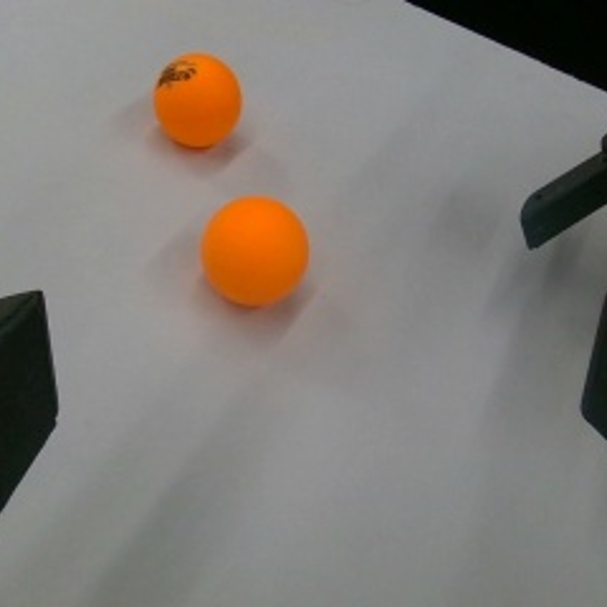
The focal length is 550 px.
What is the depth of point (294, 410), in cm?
19.4
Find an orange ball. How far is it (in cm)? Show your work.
Pixel: (254, 241)
Edges: (254, 198), (254, 307)
Size in pixels = 307 − 198 = 109 px
Actual size ≈ 3.9 cm
Depth = focal length × actual size / size in pixels = 550 × 3.9 / 109 = 19.7 cm
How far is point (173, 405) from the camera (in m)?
0.186
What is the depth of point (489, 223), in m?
0.271
